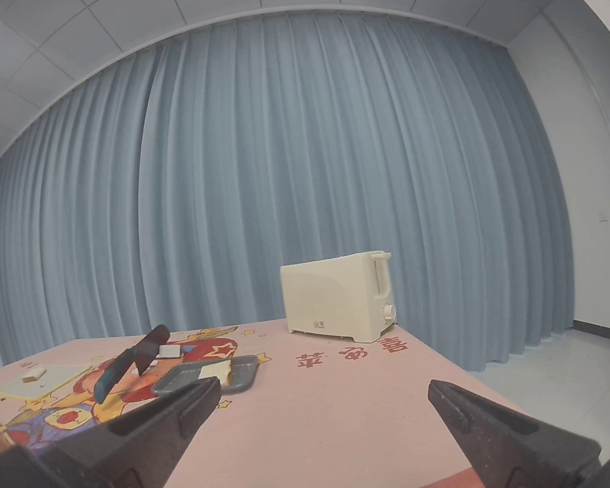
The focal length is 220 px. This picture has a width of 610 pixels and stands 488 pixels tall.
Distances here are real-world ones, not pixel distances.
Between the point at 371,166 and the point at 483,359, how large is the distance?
1.461 meters

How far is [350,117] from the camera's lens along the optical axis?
1255 mm

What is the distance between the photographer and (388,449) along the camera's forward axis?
0.125m

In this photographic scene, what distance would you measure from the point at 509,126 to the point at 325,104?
1.431 meters

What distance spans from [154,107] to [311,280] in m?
1.655

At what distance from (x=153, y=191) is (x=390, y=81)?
5.384 feet

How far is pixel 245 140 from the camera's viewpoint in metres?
1.247

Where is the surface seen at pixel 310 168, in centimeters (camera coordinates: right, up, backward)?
(2.4, 40.9, -119.5)

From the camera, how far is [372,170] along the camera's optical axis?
1218 mm

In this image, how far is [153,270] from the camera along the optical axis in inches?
45.31

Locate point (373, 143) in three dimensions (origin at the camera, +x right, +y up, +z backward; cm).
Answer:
(38.5, 59.5, -123.0)

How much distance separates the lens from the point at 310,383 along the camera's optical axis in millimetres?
260

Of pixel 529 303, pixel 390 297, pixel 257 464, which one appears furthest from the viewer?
pixel 529 303

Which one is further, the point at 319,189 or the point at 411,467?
the point at 319,189

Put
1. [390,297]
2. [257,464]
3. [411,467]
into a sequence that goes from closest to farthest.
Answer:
[411,467]
[257,464]
[390,297]

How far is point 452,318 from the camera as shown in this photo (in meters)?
1.132

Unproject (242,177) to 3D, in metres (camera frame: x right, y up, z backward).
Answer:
(-0.343, 0.372, -1.213)

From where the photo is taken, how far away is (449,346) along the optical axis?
111.7 centimetres

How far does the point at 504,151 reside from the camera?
3.923 ft

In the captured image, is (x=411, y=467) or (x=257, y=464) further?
(x=257, y=464)

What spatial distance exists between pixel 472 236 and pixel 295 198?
1099 mm

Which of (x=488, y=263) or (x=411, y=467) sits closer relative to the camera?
(x=411, y=467)

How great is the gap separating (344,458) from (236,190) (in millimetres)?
1222
